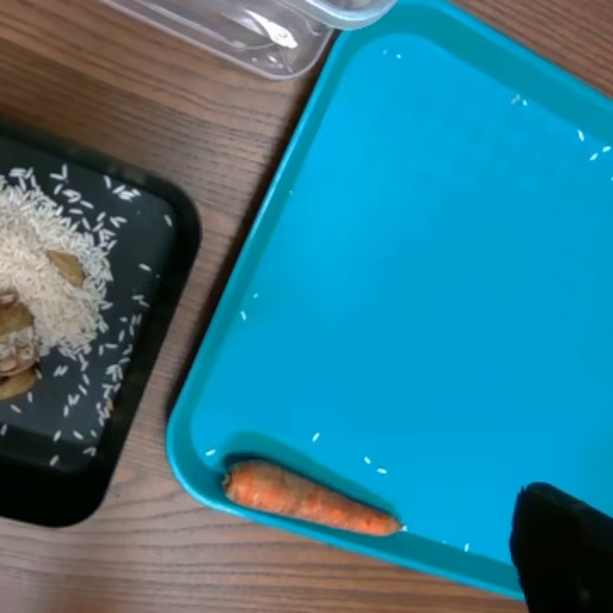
Would a 0.3 meters advance of the TCP along its approach vector fall short of the carrot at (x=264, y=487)? Yes or no? no
What lateral correction lines the TCP up with the carrot? 0.007 meters right
Distance, please: fingertips to the teal tray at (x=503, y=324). 0.292 meters
